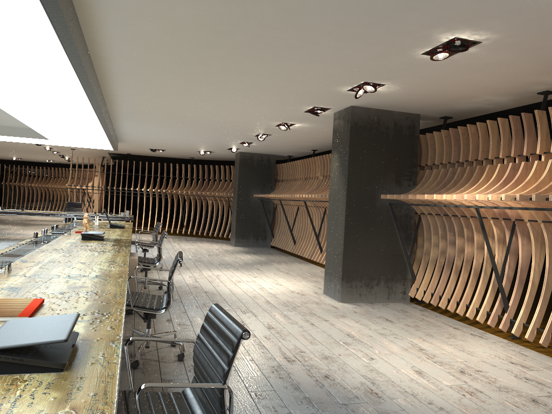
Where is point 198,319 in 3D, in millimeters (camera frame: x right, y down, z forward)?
(-865, 1340, 5309)

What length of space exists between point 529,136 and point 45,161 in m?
24.3

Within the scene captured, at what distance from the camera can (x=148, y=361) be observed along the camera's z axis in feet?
12.7

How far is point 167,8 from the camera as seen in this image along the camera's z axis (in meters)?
3.65

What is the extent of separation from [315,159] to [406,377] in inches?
321

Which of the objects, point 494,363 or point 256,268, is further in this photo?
point 256,268

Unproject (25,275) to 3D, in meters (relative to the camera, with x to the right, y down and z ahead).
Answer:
(-1.70, 0.52, 3.24)

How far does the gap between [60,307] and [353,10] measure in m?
2.75

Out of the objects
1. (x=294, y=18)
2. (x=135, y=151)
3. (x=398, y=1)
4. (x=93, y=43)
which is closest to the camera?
(x=398, y=1)

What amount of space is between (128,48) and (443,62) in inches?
121

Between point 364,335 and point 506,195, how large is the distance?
2014mm

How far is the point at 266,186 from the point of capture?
1420 centimetres

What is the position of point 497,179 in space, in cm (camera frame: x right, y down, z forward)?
(262, -22, 566)

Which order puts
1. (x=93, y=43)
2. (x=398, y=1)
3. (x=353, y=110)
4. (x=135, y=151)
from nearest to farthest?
1. (x=398, y=1)
2. (x=93, y=43)
3. (x=353, y=110)
4. (x=135, y=151)

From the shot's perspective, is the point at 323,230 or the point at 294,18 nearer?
the point at 294,18

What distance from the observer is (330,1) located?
3.36 meters

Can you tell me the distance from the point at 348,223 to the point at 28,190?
25.4m

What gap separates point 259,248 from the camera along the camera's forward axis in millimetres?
13745

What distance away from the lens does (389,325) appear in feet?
18.2

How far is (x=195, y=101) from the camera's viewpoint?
711 centimetres

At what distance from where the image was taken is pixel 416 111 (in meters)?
6.90

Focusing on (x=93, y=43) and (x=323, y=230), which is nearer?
(x=93, y=43)

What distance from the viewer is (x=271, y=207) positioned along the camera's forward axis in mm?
14255
